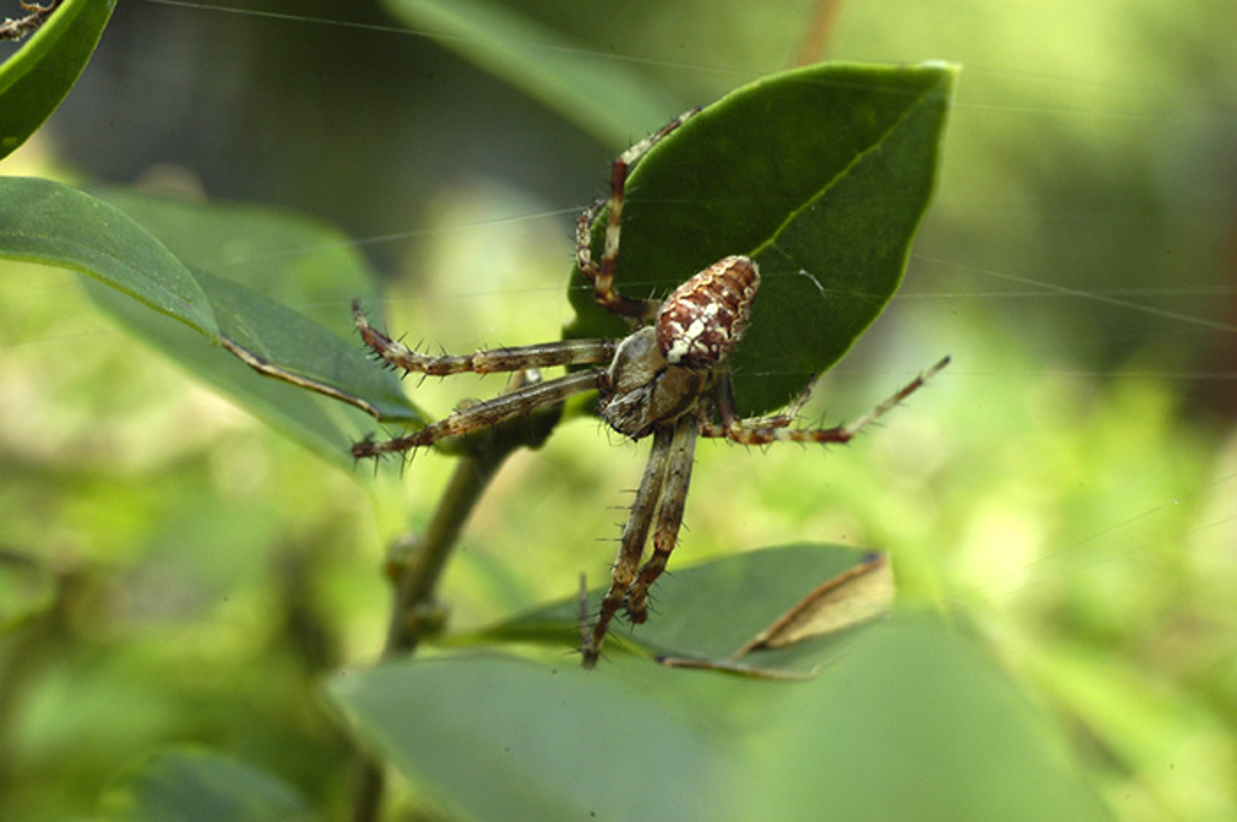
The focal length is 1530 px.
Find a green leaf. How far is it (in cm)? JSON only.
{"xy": [728, 608], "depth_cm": 7.1}
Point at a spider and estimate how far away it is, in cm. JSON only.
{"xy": [633, 391], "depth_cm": 8.7}
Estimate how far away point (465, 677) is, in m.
0.062
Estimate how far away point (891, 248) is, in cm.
6.0
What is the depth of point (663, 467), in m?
0.097
